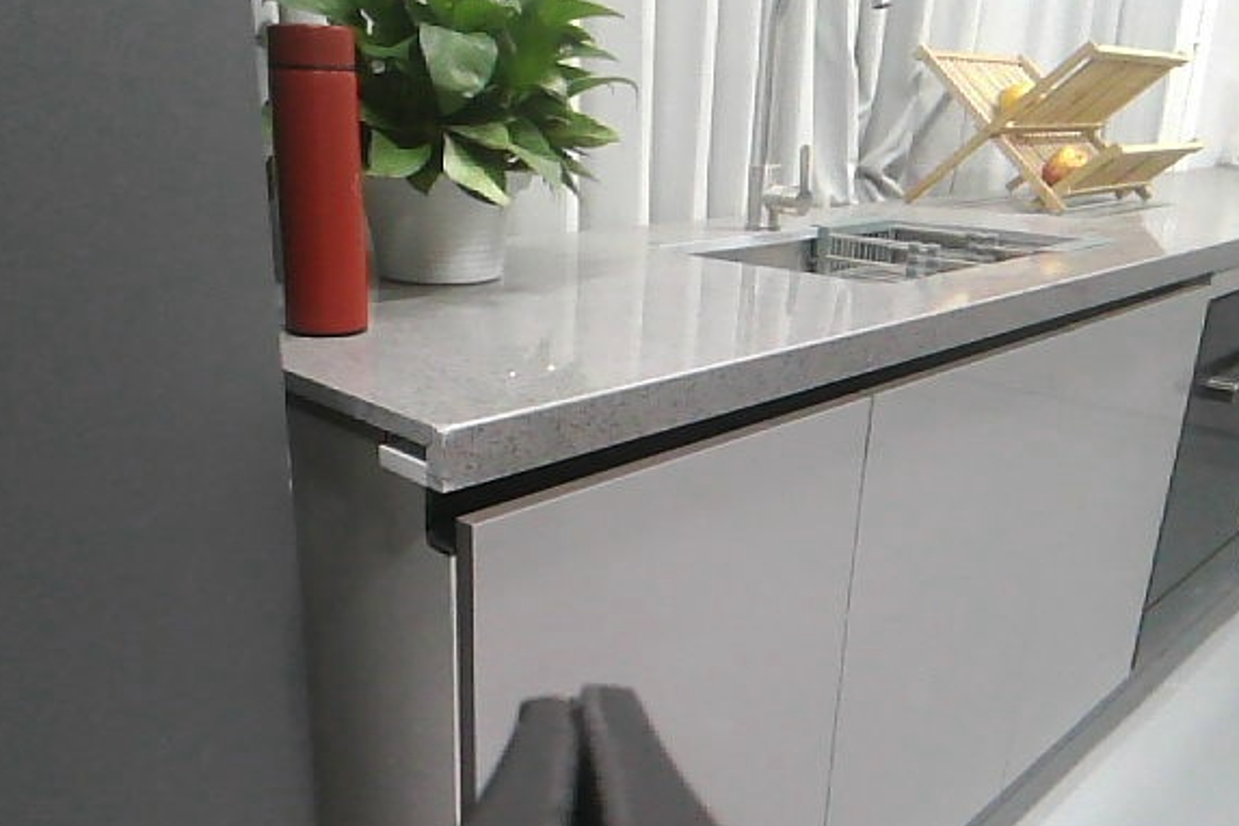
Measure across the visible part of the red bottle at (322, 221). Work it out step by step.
True size ≈ 24.5 cm
Opposite edges: (308, 23), (331, 336)
Apparent size = sqrt((331 - 308)^2 + (336 - 23)^2) = 314 px
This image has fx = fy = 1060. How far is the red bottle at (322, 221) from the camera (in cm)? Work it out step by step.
Depth = focal length * true size / apparent size = 1060 * 24.5 / 314 = 82.7 cm
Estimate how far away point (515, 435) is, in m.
0.73
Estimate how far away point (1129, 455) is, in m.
1.69
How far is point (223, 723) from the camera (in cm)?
67.2
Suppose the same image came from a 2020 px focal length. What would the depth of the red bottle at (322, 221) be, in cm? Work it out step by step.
Depth = focal length * true size / apparent size = 2020 * 24.5 / 314 = 157.6 cm
